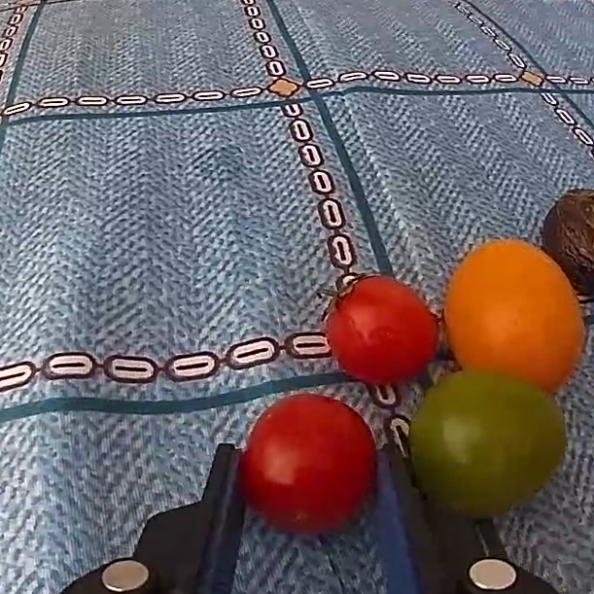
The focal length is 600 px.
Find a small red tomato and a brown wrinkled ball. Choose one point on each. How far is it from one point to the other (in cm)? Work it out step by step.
Small red tomato: at (307, 465), depth ~ 11.1 cm
Brown wrinkled ball: at (593, 236), depth ~ 16.9 cm
Difference across the image ~ 10.3 cm
Depth difference = 16.9 - 11.1 = 5.8 cm
Distance = sqrt(difference across the image**2 + depth difference**2) = sqrt(10.3**2 + 5.8**2) = 11.8 cm
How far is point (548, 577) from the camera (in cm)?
12.1
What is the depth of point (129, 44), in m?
0.26
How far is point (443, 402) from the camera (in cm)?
11.9
